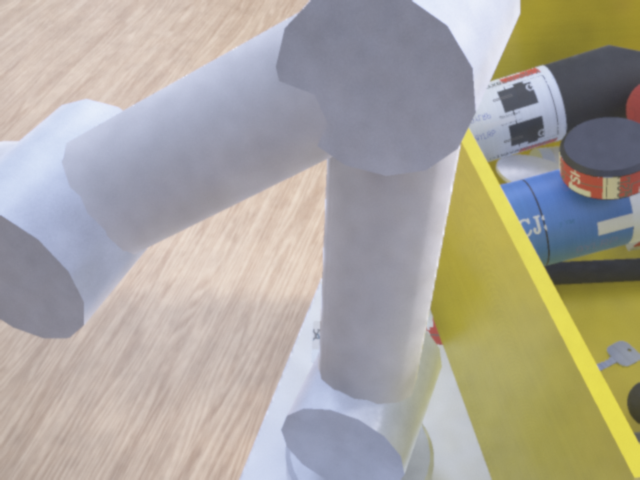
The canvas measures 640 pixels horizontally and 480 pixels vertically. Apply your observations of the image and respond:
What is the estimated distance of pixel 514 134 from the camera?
848 millimetres

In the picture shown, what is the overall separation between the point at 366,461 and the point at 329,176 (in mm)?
230

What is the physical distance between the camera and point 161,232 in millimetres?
409

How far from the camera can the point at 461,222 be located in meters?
0.666

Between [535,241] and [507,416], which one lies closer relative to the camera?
[507,416]

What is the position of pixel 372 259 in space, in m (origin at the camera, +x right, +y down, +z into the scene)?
(0.030, 0.011, 0.435)

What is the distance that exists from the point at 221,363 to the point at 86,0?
6.111 ft

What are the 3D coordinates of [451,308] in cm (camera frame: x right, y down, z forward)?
(12.5, 6.5, 72.1)

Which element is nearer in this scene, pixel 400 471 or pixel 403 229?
pixel 403 229

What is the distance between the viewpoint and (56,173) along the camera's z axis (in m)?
0.395

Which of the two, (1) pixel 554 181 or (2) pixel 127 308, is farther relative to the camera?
(2) pixel 127 308

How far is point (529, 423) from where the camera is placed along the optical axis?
557mm

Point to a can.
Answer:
(602, 158)

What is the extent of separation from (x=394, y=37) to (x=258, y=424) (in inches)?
51.33

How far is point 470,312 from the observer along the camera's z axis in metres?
0.666

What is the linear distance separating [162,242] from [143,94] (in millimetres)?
711

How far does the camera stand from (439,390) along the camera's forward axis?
2.371 ft

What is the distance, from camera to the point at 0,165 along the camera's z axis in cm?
40.3
